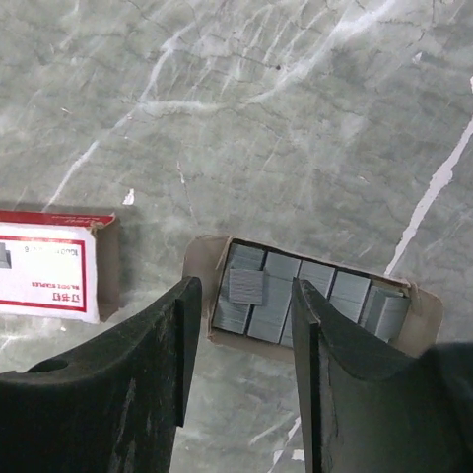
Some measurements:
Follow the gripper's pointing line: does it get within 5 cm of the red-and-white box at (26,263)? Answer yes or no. no
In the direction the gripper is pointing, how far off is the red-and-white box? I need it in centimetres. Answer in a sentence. Along the gripper's pointing direction, the red-and-white box lies ahead of the fingertips by 1.0 cm.
